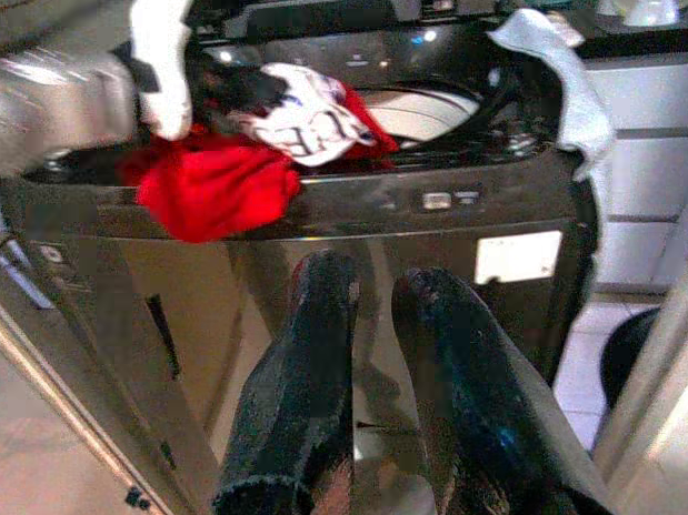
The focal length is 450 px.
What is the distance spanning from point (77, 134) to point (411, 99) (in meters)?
0.499

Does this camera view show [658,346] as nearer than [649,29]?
Yes

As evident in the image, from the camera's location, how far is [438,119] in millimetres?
683

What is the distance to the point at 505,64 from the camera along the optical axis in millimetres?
551

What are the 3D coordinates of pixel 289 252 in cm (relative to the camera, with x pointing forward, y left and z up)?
(39.2, 4.8, 0.5)

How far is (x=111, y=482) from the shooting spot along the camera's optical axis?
0.740m

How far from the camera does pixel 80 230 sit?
434mm

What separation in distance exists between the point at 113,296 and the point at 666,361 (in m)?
0.507

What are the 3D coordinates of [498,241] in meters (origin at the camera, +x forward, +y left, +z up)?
(0.371, -0.128, 0.014)

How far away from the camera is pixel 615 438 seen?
0.391 m

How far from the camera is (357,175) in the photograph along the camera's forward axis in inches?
13.92

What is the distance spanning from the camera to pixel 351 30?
64.0 cm

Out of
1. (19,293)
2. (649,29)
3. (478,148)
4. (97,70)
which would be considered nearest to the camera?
(97,70)

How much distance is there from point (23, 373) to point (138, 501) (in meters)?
0.343

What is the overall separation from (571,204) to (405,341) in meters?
0.317

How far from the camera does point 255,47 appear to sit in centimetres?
71.7

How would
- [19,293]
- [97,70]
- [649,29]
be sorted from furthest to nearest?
[649,29]
[19,293]
[97,70]

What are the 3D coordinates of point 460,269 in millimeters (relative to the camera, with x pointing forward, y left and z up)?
(388, -101, -10)

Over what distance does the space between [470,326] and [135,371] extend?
1.951 ft

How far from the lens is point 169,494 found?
0.780 metres

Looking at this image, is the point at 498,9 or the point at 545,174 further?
the point at 498,9

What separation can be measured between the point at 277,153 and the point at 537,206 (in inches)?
8.37
